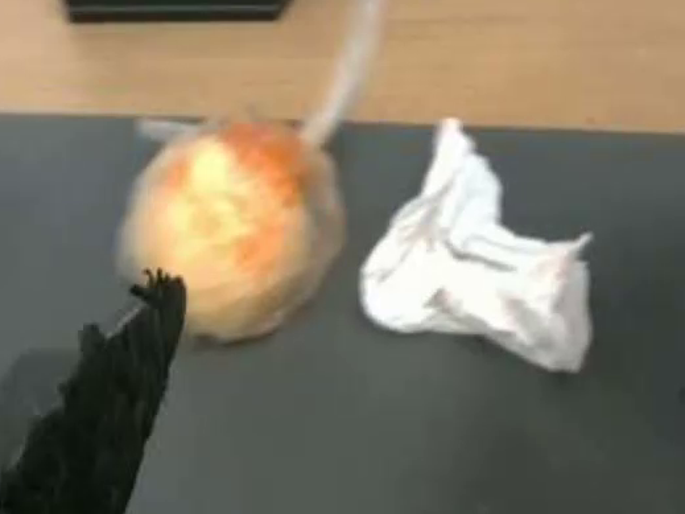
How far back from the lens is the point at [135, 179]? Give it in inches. Approx. 15.5 in
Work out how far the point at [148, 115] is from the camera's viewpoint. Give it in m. Approx. 0.463 m
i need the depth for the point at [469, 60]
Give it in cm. Approx. 46.0 cm
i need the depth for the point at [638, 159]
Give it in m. Approx. 0.343 m
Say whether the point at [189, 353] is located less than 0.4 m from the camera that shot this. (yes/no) Yes
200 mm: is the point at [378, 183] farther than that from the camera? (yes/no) Yes
